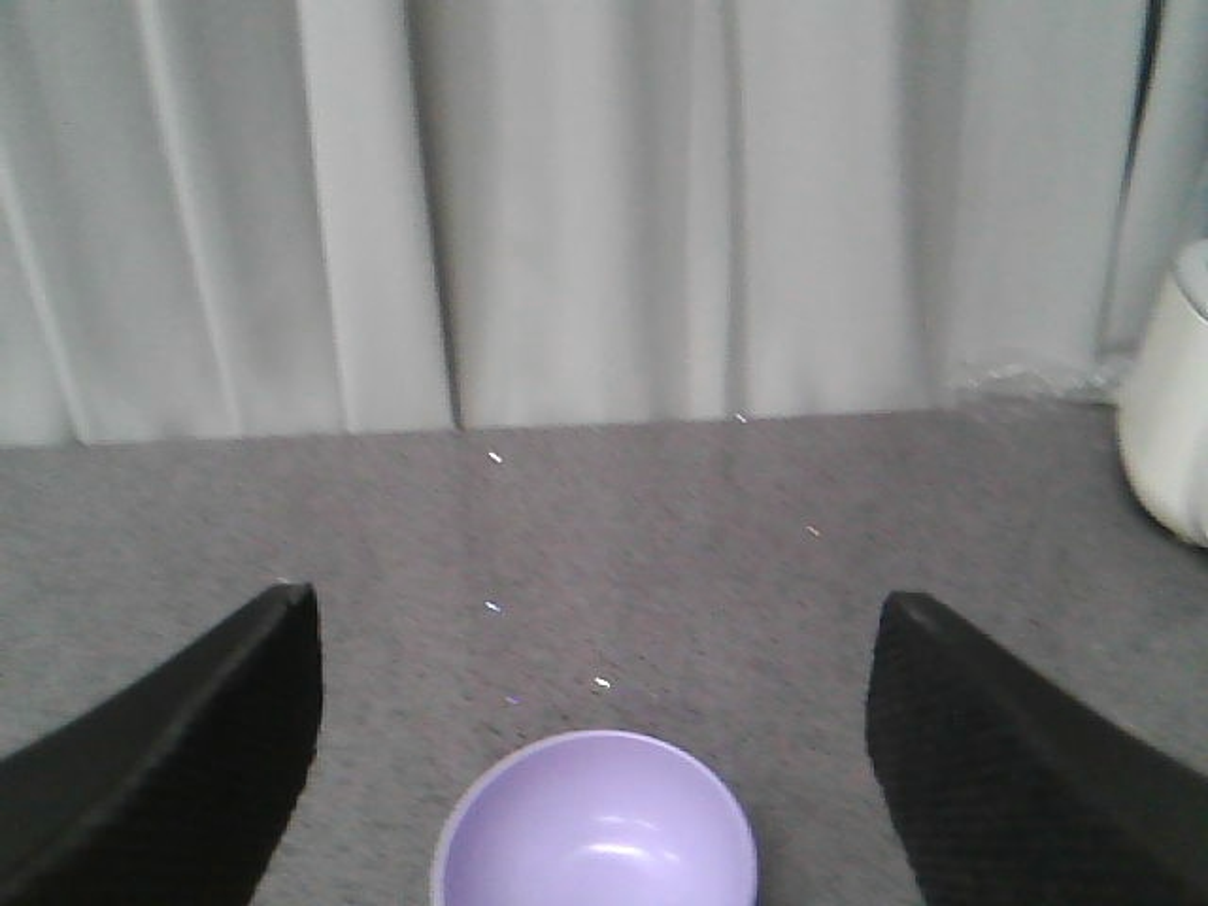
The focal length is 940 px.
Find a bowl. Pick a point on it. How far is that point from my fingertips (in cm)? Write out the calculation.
Where the fingertips would meet: at (604, 658), depth: about 12.0 cm
Bowl: at (599, 822), depth: about 45.3 cm
Forward = object depth - fingertip depth = 45.3 - 12.0 = 33.3 cm
Right of the fingertips: about -0.2 cm
Down from the fingertips: about 16.1 cm
Distance = sqrt(forward^2 + right^2 + down^2) = sqrt(33.3^2 + (-0.2)^2 + 16.1^2) = 37.0 cm
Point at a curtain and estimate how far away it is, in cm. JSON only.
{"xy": [569, 189], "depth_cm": 73.5}
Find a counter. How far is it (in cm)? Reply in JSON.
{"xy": [623, 531], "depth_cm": 68.2}
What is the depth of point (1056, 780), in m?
0.079
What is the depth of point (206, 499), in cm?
73.2
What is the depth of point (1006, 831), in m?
0.087
